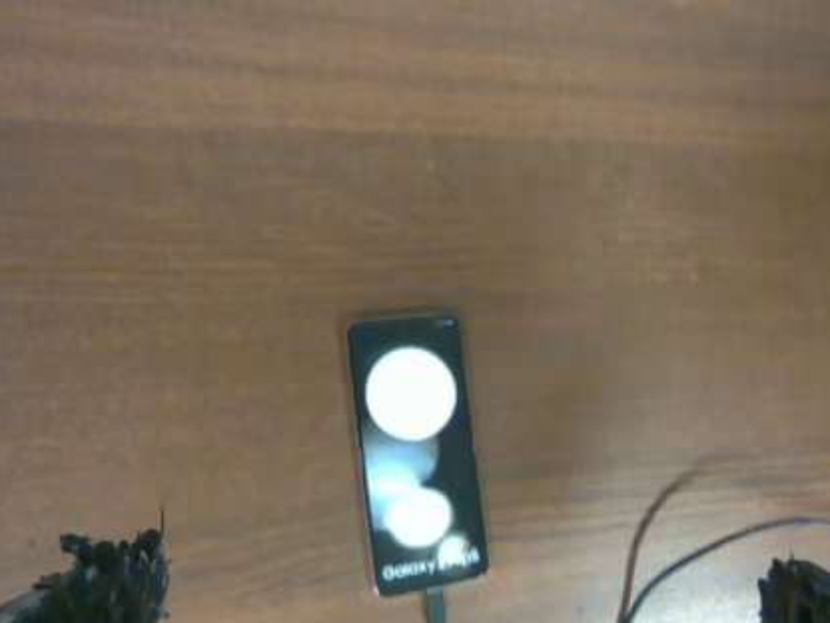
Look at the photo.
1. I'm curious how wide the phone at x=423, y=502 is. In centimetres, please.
6.9
